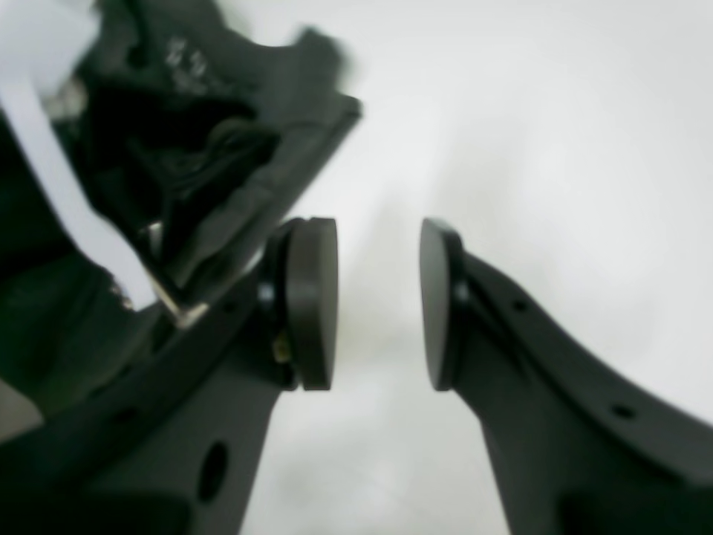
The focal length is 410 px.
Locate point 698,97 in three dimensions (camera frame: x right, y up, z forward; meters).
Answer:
(0.208, 0.103, 0.235)

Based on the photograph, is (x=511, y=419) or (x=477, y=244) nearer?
(x=511, y=419)

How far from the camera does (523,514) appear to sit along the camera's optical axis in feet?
0.232

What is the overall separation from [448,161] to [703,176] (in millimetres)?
143

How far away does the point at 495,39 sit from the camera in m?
0.269

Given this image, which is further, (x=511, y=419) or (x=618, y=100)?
(x=618, y=100)

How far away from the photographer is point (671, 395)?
185 millimetres

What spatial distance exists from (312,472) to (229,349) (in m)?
0.150

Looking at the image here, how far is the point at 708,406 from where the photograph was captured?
182 mm

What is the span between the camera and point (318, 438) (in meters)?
0.201

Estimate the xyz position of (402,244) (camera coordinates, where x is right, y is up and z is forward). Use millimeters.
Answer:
(26, 13, 229)

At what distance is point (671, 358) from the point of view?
0.629ft

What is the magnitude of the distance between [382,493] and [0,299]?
226 millimetres

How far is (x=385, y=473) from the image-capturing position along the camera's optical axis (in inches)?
7.57

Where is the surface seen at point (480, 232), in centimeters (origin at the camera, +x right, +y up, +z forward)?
(7.0, 2.0, 22.6)

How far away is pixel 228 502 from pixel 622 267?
218 millimetres

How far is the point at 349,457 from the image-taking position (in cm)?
19.7

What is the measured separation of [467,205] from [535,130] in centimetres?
6.7

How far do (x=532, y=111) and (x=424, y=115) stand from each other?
6.7 cm

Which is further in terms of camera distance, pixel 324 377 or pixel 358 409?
pixel 358 409

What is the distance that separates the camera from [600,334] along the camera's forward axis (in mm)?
200
